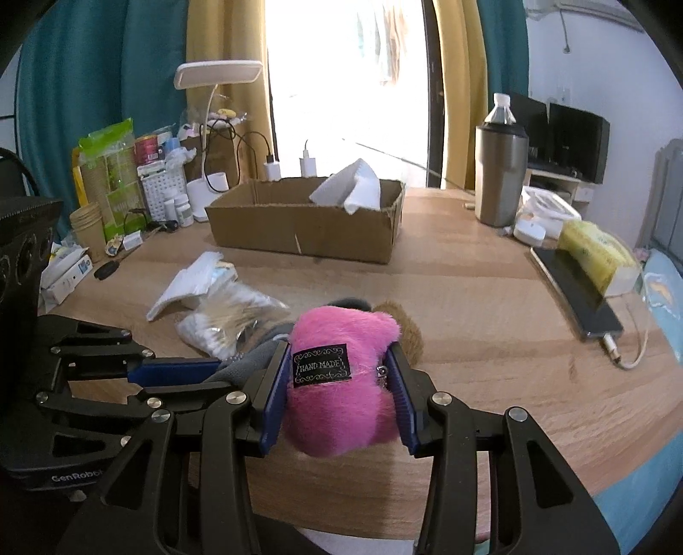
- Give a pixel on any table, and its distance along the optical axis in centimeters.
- <469, 299>, 23.4 cm
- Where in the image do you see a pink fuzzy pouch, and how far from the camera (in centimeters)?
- <337, 410>, 8.8 cm
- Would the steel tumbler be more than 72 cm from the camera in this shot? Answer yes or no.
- no
